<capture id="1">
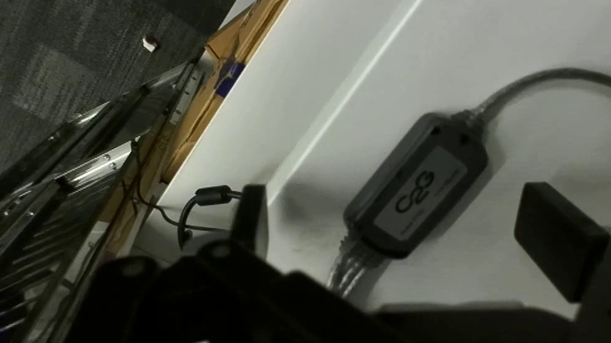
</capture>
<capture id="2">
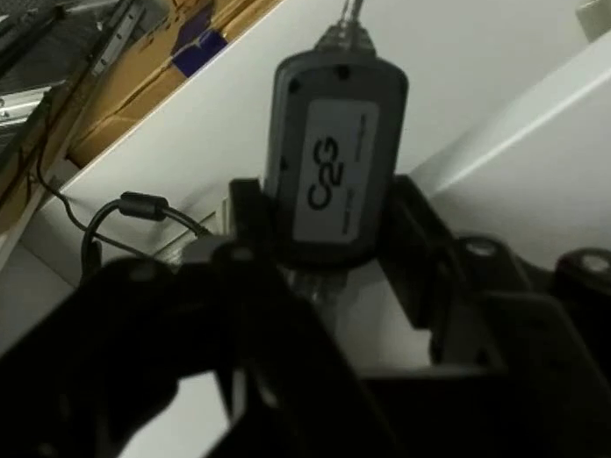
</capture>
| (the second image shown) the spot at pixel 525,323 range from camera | 10.5 centimeters |
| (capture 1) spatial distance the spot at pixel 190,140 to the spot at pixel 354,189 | 45.8 centimeters |
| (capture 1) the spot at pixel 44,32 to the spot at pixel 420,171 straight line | 156.9 centimeters |
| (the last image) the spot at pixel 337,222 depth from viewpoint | 16.5 centimeters |
